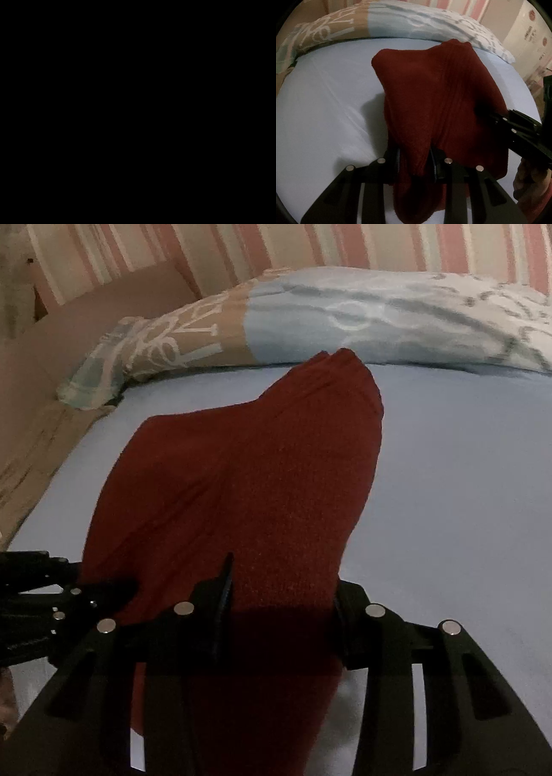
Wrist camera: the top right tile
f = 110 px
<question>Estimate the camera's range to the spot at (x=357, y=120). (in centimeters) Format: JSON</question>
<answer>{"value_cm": 22.9}</answer>
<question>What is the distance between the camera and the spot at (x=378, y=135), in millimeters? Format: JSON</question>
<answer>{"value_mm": 224}</answer>
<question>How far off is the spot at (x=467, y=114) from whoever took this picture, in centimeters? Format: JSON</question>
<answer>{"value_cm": 14.7}</answer>
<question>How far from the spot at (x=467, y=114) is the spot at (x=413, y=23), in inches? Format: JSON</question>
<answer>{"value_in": 19.3}</answer>
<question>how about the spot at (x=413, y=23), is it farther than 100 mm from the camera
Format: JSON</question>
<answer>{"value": true}</answer>
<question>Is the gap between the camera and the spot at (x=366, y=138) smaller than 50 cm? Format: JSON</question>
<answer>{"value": true}</answer>
